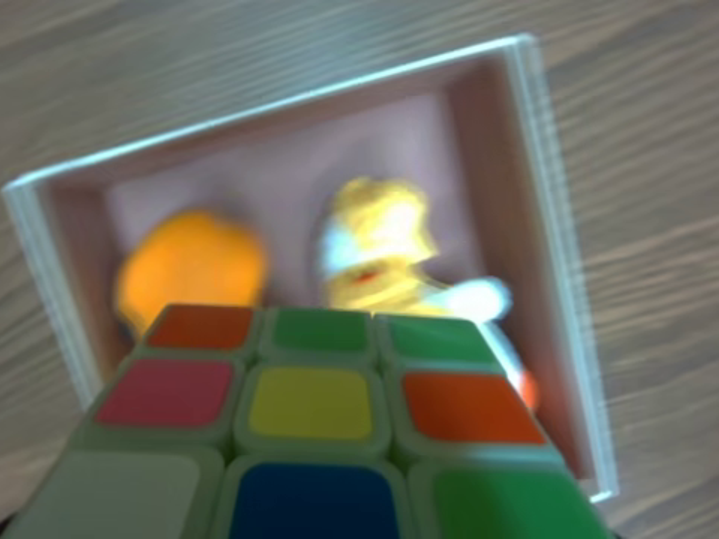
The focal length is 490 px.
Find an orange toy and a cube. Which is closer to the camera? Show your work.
Orange toy: at (195, 262), depth ≈ 21.4 cm
Cube: at (312, 410), depth ≈ 6.7 cm
Compare the depths: 6.7 < 21.4
Closer to the camera: cube
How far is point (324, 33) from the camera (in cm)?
25.5
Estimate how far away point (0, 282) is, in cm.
26.7
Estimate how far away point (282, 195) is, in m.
0.266
